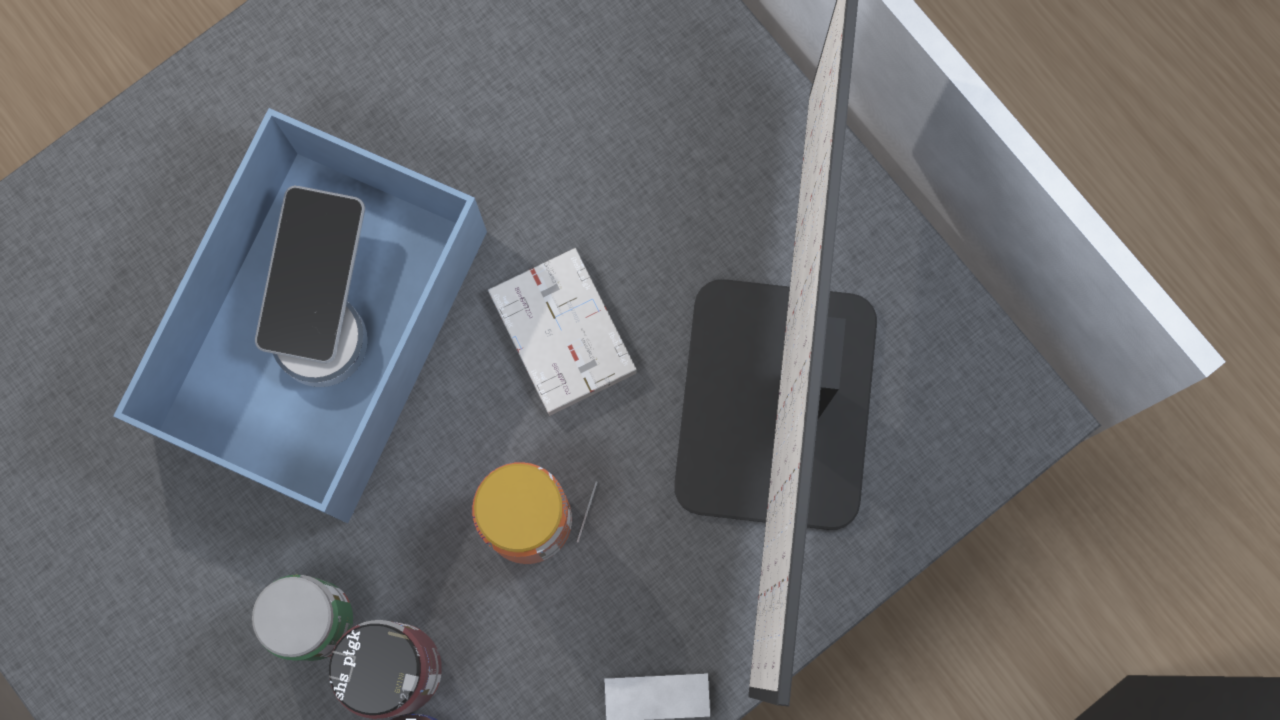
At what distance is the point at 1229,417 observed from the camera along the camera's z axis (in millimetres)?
2283

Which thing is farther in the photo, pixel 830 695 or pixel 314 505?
pixel 830 695

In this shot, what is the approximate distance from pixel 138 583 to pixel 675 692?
0.496m

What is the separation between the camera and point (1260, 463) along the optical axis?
2272 millimetres

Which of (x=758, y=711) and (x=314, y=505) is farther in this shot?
(x=758, y=711)

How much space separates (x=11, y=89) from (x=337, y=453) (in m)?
1.057

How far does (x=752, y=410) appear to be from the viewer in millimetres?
1601

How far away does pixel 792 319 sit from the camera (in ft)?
4.698

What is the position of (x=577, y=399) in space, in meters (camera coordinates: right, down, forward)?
(-0.057, 0.036, 1.597)

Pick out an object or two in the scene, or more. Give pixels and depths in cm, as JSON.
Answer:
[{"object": "phone", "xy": [310, 274], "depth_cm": 157.5}, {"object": "monitor", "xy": [751, 378], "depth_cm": 160.6}]

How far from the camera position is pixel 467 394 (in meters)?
1.614

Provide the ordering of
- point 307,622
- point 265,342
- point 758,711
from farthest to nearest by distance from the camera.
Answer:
point 758,711 → point 265,342 → point 307,622

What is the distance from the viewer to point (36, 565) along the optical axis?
158.8 centimetres

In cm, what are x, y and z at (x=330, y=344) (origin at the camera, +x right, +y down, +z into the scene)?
(-27.9, -1.4, 157.4)

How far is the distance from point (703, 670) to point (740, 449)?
0.202 meters

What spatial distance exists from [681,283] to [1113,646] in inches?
36.75

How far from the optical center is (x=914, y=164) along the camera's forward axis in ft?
5.418

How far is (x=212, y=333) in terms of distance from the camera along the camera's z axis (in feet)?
5.322
